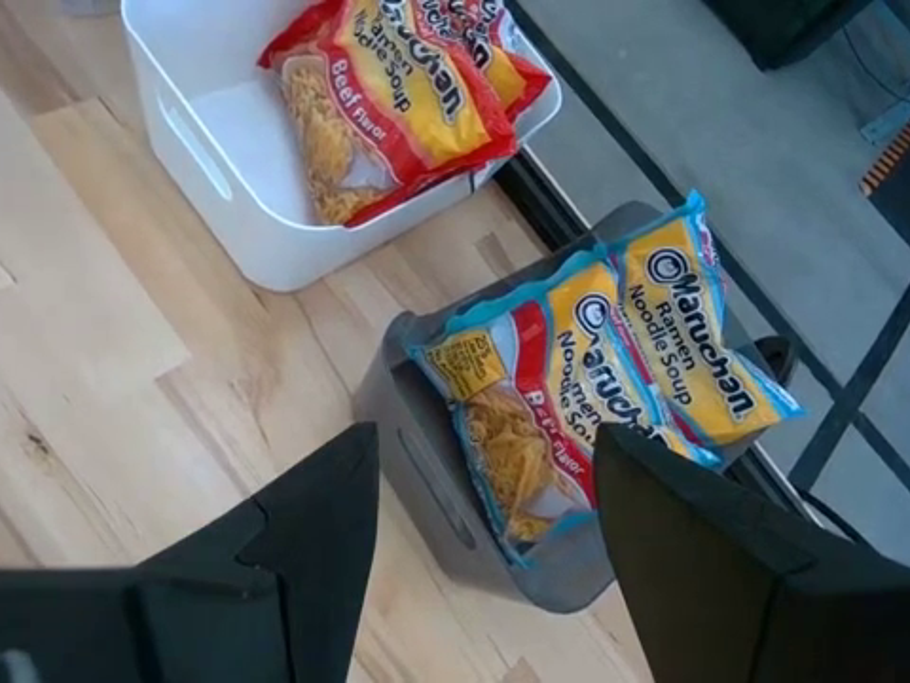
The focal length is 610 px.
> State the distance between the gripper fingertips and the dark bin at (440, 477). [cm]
Something like 15cm.
